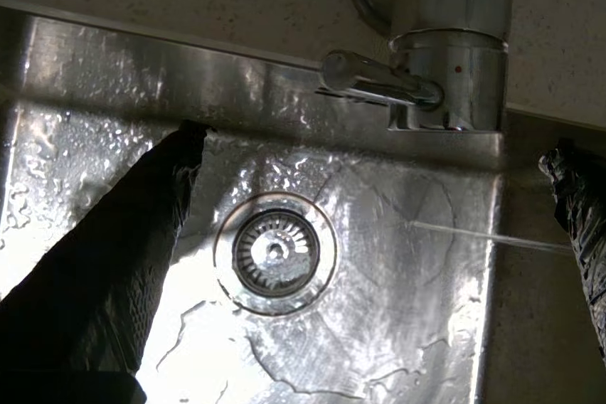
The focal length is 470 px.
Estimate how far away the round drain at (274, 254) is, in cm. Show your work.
True size: about 11.7 cm
Endpoints: (274, 193), (274, 314)
Size in pixels = 314 - 193 = 121 px
Depth = focal length * true size / size in pixels = 470 * 11.7 / 121 = 45.4 cm
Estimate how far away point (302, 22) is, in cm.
23.2
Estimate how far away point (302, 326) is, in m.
0.451
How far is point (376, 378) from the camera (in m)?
0.473
